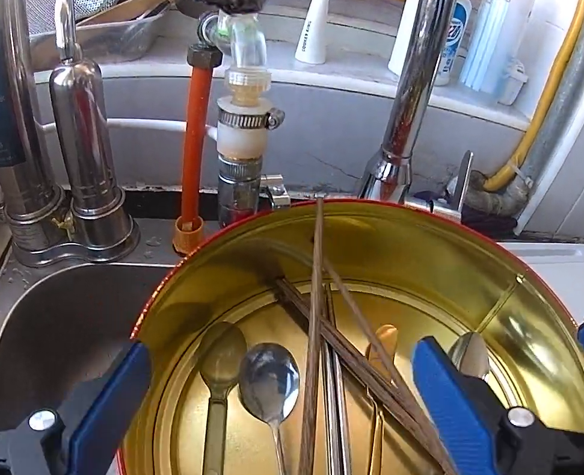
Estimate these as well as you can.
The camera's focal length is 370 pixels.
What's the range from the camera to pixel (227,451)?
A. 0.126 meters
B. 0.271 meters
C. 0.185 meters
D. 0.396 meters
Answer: C
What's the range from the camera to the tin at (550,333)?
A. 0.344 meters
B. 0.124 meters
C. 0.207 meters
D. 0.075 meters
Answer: C
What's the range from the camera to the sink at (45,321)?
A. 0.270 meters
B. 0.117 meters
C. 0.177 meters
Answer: A
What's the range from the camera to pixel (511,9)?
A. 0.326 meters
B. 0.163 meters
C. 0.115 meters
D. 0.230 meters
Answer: A
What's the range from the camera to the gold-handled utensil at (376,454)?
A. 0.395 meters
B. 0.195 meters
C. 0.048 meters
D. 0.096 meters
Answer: B
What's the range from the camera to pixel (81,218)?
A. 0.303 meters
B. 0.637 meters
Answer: A
